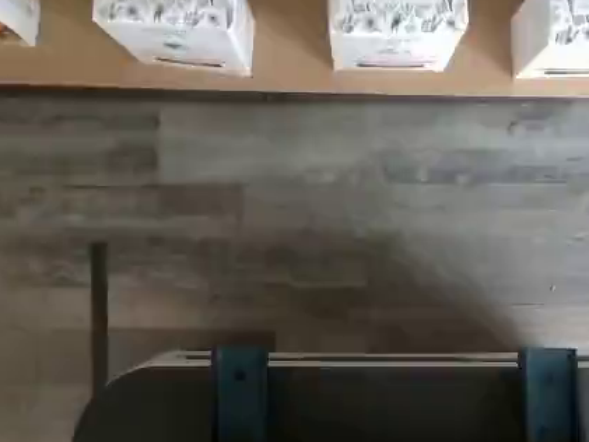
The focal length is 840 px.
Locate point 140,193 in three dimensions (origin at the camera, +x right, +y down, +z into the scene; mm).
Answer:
(-183, -32, 1016)

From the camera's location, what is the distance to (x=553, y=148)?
985 mm

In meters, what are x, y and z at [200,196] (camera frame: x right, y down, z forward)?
(-0.112, -0.029, 1.012)

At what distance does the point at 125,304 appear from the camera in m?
1.018

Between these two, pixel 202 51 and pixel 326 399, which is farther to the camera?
pixel 202 51

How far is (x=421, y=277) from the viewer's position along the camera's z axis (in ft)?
3.266

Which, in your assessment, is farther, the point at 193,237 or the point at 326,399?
the point at 193,237

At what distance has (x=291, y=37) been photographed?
3.143ft

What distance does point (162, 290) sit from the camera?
1.015 metres

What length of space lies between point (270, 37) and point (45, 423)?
529 mm

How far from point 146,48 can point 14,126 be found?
215 mm

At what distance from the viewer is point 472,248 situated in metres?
0.991

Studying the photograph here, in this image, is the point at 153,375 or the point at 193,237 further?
the point at 193,237

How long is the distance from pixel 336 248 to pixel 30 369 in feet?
1.294

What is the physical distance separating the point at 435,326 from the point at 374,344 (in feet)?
0.251

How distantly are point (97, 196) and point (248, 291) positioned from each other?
0.697 ft

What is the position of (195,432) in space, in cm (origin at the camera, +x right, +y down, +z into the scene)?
(-7.8, 16.7, 66.8)

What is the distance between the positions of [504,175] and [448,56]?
0.566 ft

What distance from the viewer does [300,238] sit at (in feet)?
3.296

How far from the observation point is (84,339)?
102.1 cm

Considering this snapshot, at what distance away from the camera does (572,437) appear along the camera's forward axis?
61.6 cm
